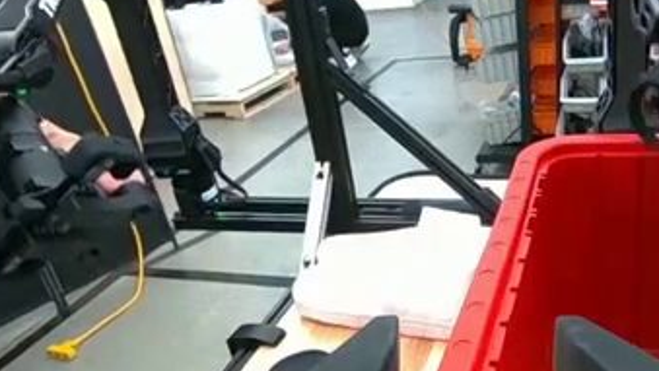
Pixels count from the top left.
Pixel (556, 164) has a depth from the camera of 1.5 feet.
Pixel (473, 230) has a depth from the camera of 2.4 feet.
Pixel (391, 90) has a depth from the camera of 13.4 feet.
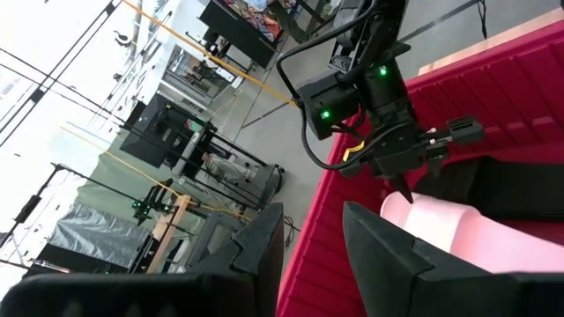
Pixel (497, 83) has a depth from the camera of 1.2 feet.
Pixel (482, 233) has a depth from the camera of 1.3 feet.
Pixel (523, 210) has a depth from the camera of 1.3 feet.
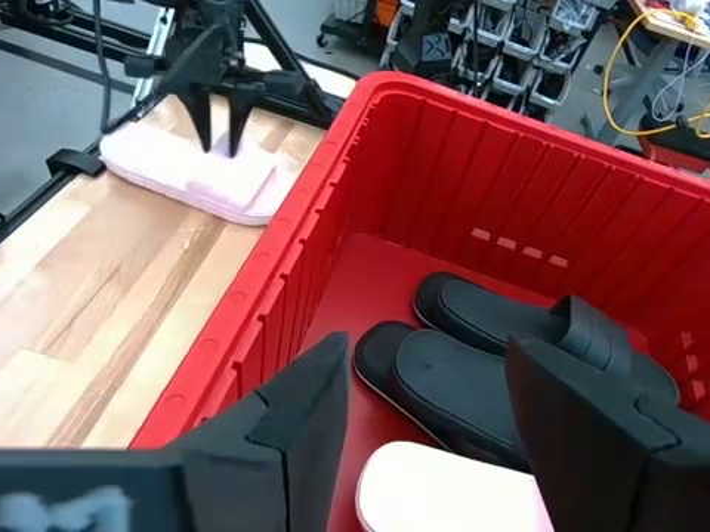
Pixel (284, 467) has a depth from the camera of 0.2 feet.
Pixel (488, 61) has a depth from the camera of 7.1 feet.
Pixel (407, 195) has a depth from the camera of 1.7 feet.
